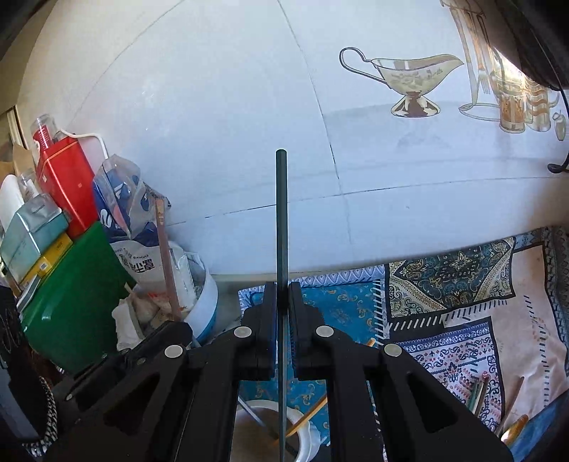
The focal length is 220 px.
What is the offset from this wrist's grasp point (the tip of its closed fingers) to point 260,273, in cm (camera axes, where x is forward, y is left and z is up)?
(24.0, 3.0, -3.0)

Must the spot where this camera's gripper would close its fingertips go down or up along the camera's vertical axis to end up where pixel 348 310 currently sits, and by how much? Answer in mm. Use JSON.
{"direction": "down", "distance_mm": 77}

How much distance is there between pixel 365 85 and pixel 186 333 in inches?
10.21

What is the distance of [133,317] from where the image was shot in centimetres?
26.8

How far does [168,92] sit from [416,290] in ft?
1.432

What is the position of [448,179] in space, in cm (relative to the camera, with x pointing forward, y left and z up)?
(19.0, -19.5, 6.3)

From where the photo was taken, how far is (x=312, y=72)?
0.163 m

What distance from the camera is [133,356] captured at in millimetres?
101

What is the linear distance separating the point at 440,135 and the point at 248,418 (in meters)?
0.341

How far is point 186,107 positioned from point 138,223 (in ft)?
0.470

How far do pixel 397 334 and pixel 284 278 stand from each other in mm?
232

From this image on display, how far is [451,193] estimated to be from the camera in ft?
0.650

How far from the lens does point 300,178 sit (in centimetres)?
24.3

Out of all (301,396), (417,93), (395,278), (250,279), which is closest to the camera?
(417,93)

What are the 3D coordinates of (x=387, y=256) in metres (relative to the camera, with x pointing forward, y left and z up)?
(0.282, -0.155, -0.030)

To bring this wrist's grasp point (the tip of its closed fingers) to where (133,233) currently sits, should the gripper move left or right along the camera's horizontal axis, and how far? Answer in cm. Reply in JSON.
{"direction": "left", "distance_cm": 14.6}

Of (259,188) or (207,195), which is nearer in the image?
(259,188)

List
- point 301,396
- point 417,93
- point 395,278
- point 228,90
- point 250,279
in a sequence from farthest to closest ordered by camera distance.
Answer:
point 250,279
point 395,278
point 301,396
point 228,90
point 417,93

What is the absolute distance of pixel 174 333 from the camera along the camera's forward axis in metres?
0.129

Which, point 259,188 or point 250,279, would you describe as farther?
point 250,279

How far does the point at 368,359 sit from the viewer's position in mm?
64

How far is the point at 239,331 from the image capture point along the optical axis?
77 mm

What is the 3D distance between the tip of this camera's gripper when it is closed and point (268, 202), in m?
0.165

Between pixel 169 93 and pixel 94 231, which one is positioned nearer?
pixel 169 93

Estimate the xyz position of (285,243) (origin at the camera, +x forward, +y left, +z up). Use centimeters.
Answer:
(12.6, -0.4, -0.5)

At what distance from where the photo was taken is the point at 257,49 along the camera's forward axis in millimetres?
155

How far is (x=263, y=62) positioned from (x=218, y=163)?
0.435 ft
